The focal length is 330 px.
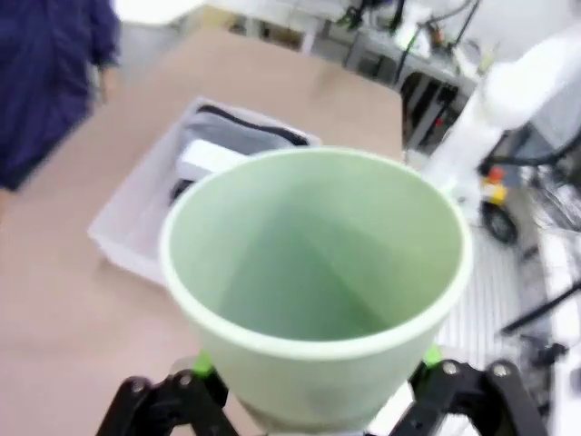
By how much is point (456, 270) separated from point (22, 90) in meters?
0.564

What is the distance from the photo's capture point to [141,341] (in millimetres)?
336

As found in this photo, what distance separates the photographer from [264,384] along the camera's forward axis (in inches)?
2.84

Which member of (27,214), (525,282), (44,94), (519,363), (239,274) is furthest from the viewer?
(525,282)

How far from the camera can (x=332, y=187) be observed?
121mm

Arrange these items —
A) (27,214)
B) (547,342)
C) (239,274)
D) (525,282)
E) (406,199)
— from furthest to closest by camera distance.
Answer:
(525,282) > (547,342) > (27,214) > (239,274) > (406,199)

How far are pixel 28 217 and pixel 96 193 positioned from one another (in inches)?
4.51

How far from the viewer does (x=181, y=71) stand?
0.638 m

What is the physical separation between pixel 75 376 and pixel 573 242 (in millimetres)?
1217

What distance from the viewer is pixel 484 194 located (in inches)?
33.58

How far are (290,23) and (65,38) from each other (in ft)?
4.428

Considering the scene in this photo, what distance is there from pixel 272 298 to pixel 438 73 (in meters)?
1.692

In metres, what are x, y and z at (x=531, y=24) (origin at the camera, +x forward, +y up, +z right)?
(1.973, 1.778, 2.163)

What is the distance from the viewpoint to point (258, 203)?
120mm

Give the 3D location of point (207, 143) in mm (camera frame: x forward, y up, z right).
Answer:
(426, 108, -113)

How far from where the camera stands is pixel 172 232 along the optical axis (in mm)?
87

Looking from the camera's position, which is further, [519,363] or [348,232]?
[519,363]

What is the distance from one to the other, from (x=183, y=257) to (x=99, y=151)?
0.484m

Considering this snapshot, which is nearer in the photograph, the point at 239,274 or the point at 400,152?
the point at 239,274

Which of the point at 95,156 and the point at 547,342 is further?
the point at 547,342

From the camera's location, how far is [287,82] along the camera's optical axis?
2.327 ft

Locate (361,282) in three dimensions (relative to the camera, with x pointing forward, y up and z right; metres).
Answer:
(0.138, -0.026, 0.031)

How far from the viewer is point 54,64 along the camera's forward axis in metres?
0.393
